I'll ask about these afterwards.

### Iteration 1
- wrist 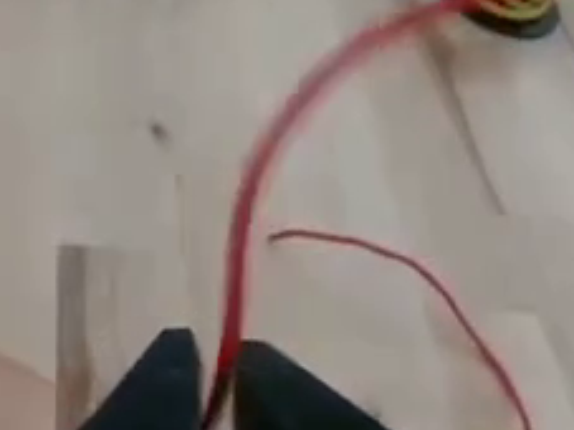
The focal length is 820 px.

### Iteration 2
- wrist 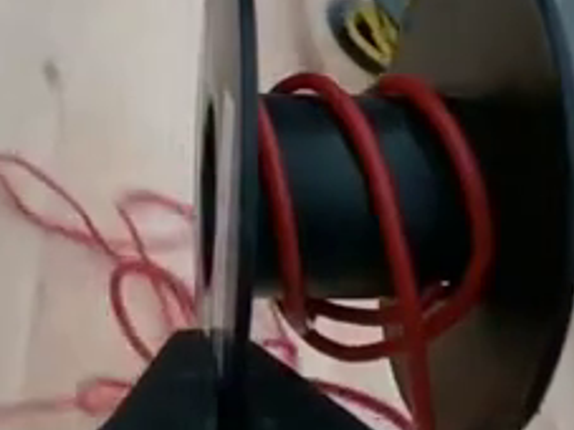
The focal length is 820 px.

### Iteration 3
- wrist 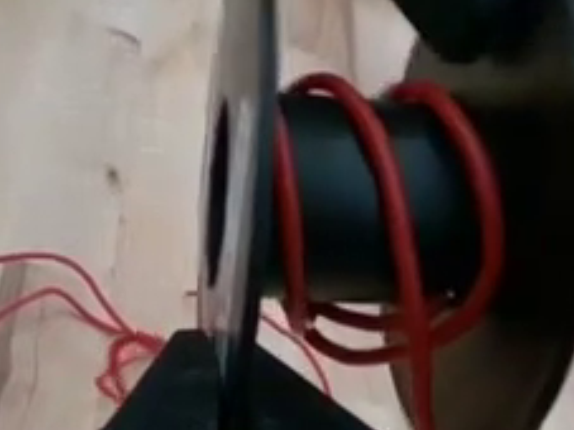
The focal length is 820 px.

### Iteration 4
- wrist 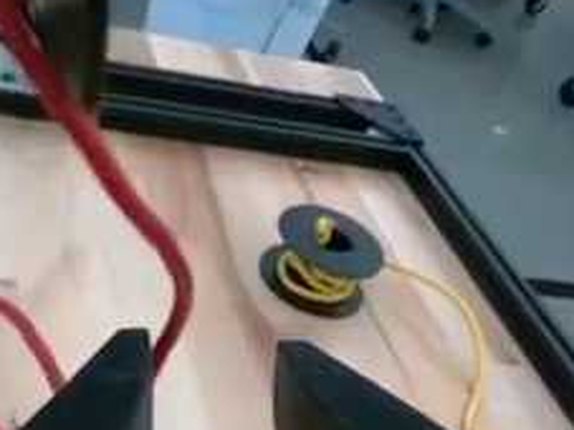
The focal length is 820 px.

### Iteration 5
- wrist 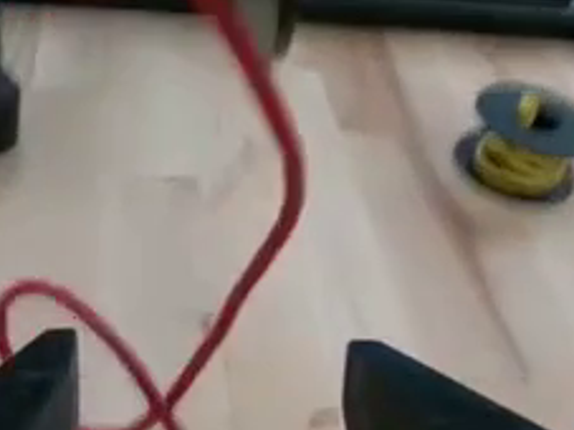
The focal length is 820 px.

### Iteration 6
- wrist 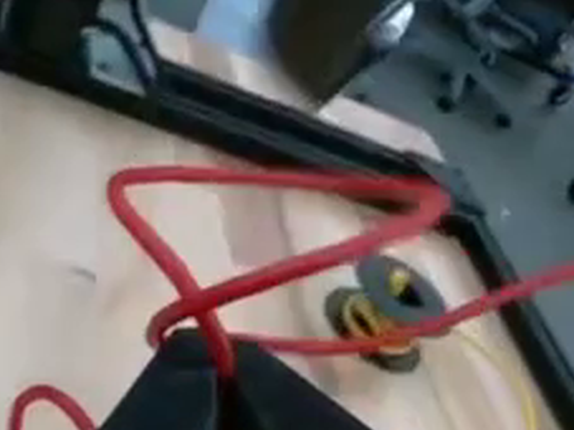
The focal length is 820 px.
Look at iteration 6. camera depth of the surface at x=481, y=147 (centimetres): 344.7
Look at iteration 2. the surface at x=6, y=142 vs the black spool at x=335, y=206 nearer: black spool at x=335, y=206
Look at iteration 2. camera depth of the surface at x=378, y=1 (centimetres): 45.8
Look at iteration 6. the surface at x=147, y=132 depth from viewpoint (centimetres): 56.2
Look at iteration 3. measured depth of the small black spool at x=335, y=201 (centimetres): 10.3
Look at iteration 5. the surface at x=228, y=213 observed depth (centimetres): 41.5
